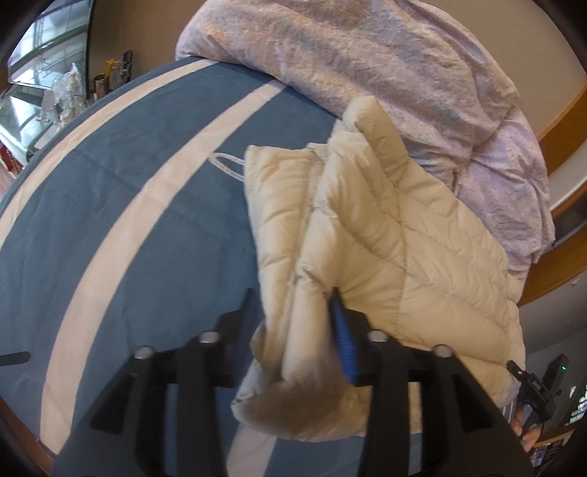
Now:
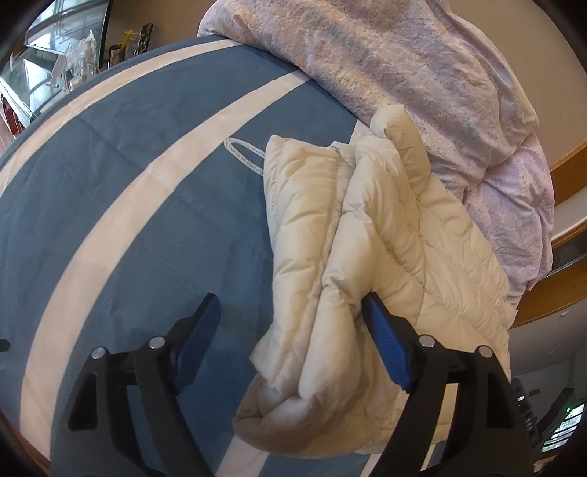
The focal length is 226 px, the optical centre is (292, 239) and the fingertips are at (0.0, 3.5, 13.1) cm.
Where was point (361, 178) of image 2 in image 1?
[326, 175]
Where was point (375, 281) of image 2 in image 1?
[343, 271]
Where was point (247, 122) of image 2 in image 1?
[229, 136]
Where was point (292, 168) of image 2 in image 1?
[266, 173]
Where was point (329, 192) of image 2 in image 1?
[300, 190]
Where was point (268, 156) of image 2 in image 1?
[247, 166]
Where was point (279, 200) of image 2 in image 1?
[256, 204]
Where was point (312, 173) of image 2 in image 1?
[285, 175]
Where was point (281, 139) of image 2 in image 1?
[257, 148]
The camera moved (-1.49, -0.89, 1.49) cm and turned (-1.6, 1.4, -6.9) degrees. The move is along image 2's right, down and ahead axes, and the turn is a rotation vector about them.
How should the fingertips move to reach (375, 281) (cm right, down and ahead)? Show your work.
In image 1: (343, 271)
Lens distortion: too large to triangulate
Depth by eye ≈ 13.5 cm
Right of the camera ≈ 5.3 cm
Down from the camera ≈ 2.7 cm
Offset = (right, down, depth) - fingertips = (5.3, 2.7, 13.5) - (0.0, 3.5, 13.1) = (5.3, -0.8, 0.4) cm
Would closing now pinch that exact spot? no
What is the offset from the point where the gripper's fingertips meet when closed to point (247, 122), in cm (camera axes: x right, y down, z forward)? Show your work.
In image 1: (229, 136)
Lens distortion: too large to triangulate
Depth by eye ≈ 19.0 cm
Right of the camera ≈ -4.2 cm
Down from the camera ≈ -11.0 cm
Offset = (right, down, depth) - fingertips = (-4.2, -11.0, 19.0) - (0.0, 3.5, 13.1) = (-4.2, -14.5, 5.9) cm
Would closing now pinch that exact spot? no
